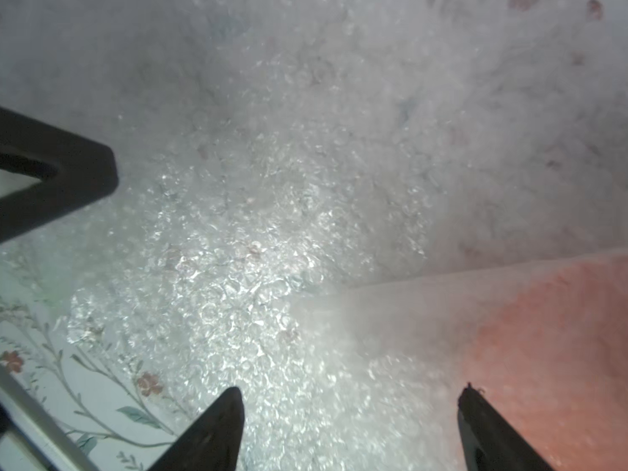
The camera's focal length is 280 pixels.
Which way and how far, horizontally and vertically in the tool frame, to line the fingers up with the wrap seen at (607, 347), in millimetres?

Right: 151 millimetres; down: 38 millimetres

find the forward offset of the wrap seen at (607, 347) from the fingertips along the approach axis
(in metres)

0.06 metres

